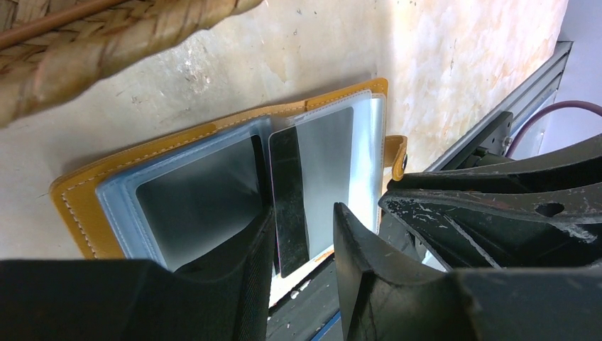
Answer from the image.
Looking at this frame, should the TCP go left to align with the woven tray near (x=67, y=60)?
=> Yes.
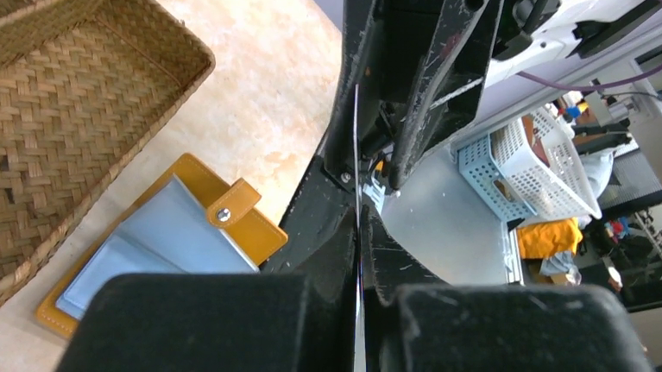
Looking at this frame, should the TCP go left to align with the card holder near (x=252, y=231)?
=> Yes.
